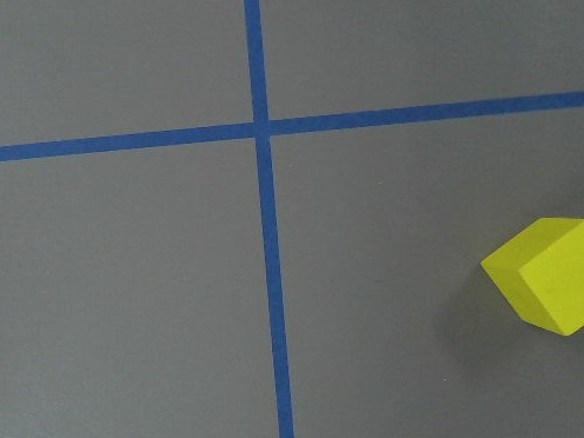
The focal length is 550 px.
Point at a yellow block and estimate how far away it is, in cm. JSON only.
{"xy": [544, 276], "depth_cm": 31.5}
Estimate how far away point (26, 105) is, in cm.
37.1
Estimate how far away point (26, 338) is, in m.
0.39
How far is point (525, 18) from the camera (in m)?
0.35
